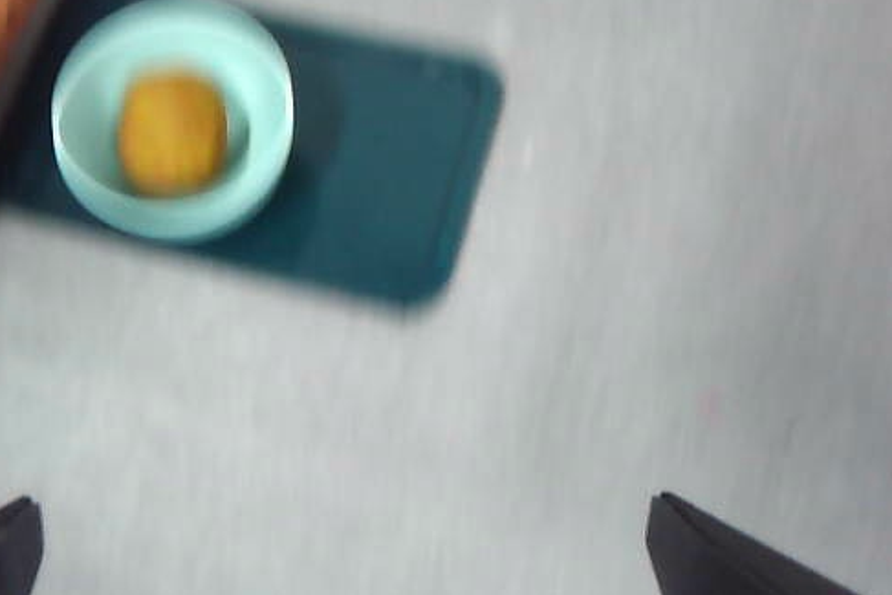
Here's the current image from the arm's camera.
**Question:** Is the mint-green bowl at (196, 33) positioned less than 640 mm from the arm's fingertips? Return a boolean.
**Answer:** True

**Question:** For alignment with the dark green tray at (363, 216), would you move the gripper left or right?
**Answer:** Right

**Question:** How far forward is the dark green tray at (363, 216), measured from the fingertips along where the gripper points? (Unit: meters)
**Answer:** Roughly 0.334 m

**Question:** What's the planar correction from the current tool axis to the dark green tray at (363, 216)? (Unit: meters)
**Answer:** Right by 0.010 m, then down by 0.036 m

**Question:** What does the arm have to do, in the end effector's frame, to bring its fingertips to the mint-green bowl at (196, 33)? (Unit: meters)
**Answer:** Left by 0.078 m, then up by 0.057 m, then forward by 0.357 m

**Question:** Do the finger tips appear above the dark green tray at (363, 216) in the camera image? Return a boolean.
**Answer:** False

